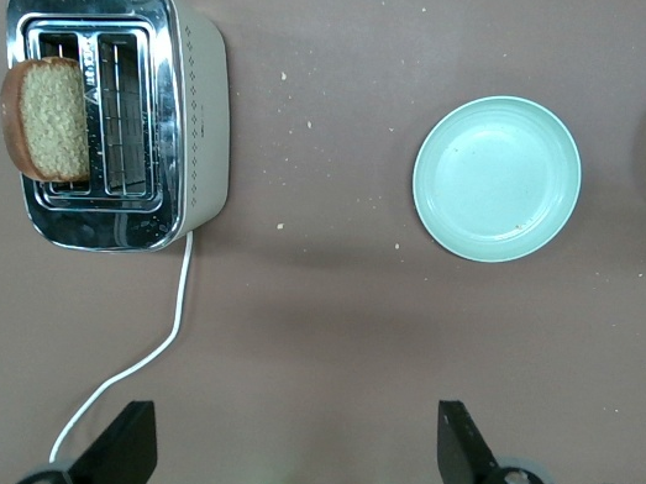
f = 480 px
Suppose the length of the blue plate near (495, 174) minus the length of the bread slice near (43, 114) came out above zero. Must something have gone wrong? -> no
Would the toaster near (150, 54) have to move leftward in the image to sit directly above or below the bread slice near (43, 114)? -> yes
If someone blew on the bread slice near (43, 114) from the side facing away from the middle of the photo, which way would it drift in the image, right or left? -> right
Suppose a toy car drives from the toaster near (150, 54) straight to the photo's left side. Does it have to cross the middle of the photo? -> no
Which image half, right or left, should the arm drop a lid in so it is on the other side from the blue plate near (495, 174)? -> left
